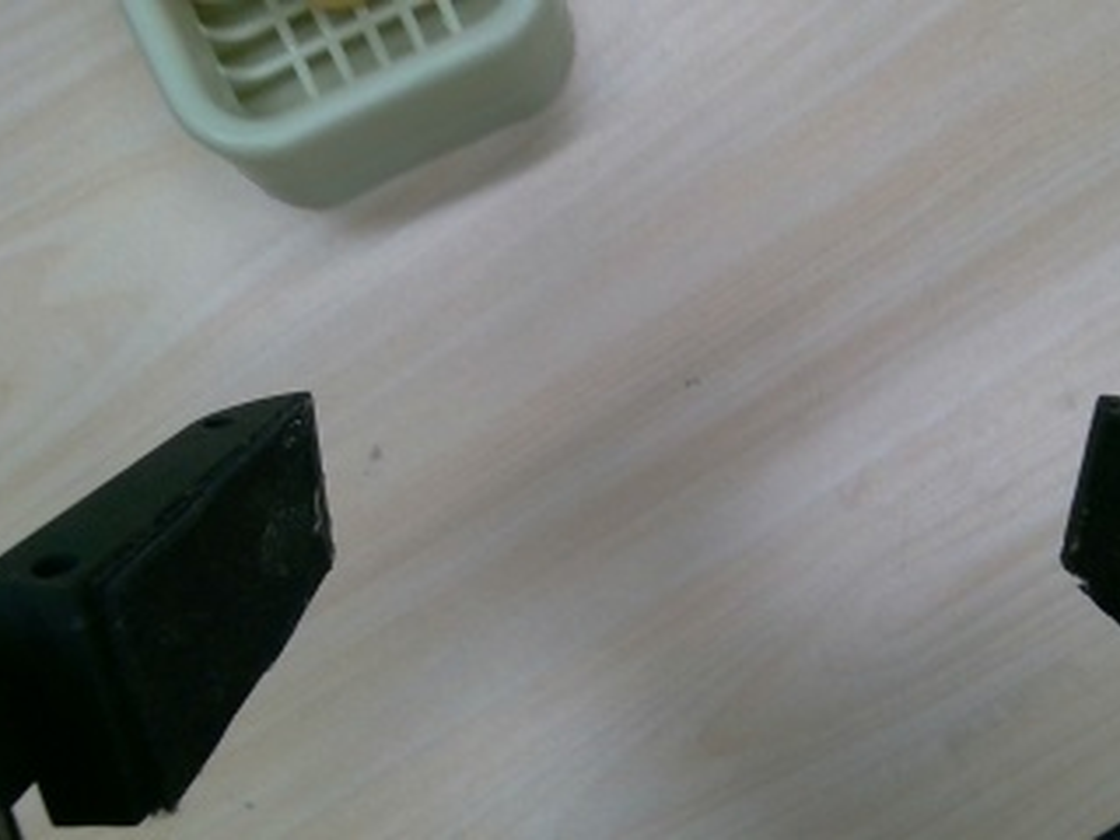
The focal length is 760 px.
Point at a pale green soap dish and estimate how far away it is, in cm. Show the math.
Location: (467, 61)
Edge pixels: (169, 103), (544, 103)
Size in the image = 544 - 169 = 375 px
True size ~ 7.7 cm
Distance from the camera = focal length * true size / size in the image = 760 * 7.7 / 375 = 15.6 cm
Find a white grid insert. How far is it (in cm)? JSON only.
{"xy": [295, 50], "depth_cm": 16.7}
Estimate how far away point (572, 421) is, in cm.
18.1
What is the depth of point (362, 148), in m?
0.16
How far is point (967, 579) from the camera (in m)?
0.18
